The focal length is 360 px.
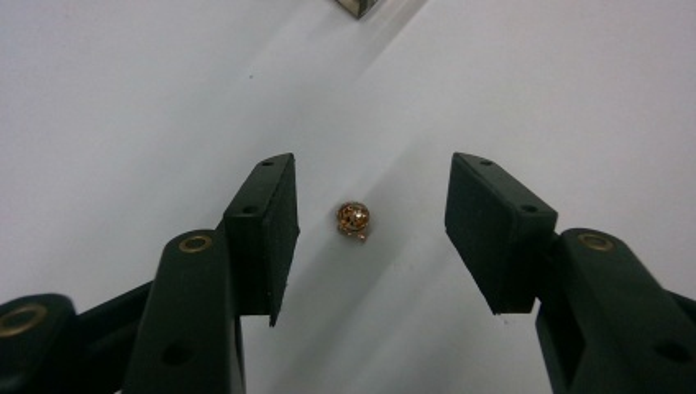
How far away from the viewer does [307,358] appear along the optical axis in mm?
127

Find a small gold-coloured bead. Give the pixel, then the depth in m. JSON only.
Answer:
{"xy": [353, 219], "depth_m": 0.127}

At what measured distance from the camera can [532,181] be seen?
134mm

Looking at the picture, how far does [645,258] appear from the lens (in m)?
0.130

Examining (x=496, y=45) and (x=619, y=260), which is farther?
(x=496, y=45)

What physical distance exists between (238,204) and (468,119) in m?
0.097

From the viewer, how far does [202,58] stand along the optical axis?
0.142 m

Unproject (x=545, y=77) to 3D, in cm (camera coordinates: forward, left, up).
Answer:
(14.0, -7.8, 4.7)

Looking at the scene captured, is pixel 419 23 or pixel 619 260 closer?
pixel 619 260

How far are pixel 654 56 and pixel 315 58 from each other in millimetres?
134

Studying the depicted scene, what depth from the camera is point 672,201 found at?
0.434 ft

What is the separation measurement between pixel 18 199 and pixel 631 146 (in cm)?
23.6

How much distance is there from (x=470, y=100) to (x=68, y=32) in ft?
0.539

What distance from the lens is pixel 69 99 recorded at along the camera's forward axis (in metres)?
0.141

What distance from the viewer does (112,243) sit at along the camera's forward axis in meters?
0.134

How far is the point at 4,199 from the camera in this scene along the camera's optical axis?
0.136 m

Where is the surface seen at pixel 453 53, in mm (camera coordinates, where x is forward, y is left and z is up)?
(141, -42, 57)
